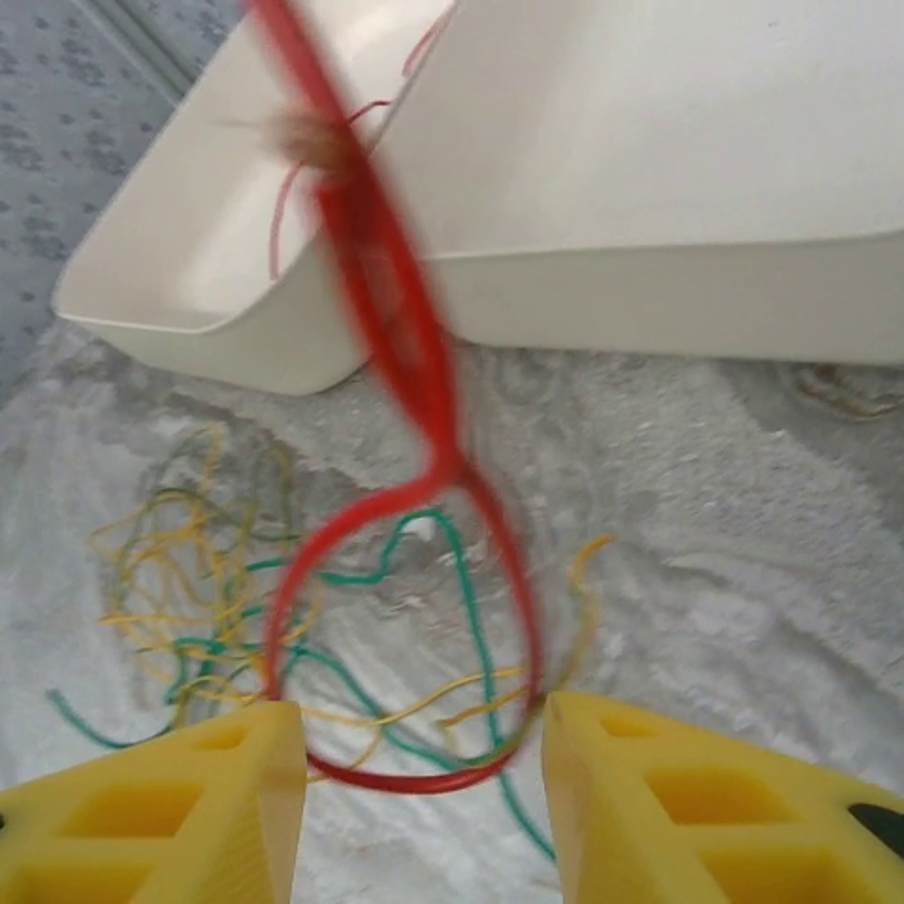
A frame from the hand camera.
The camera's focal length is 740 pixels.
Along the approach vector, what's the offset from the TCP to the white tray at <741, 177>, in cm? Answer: 25.2 cm
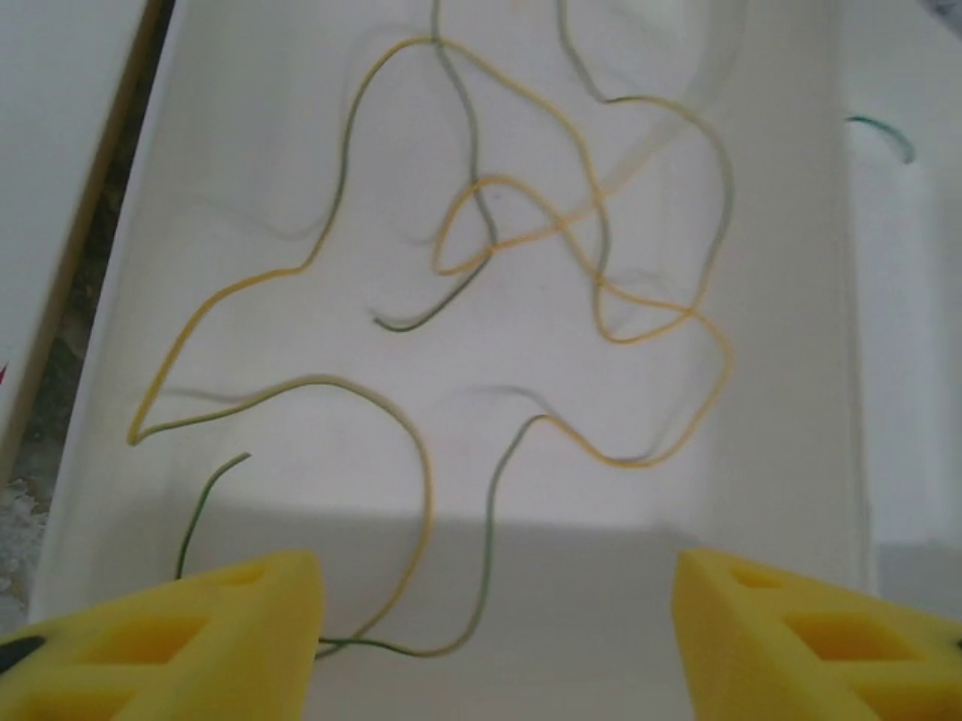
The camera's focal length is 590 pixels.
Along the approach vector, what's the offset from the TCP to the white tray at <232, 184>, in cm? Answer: 12.9 cm
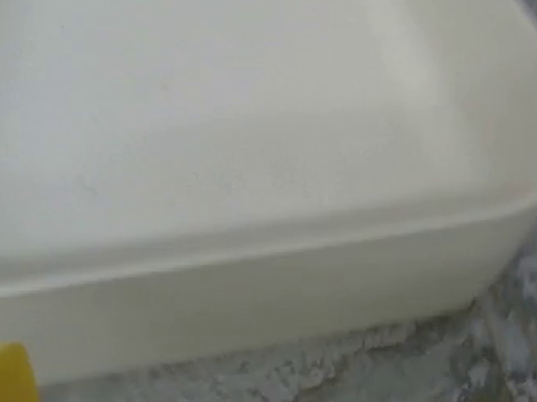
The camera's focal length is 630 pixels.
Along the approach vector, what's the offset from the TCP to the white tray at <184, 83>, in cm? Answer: 21.4 cm
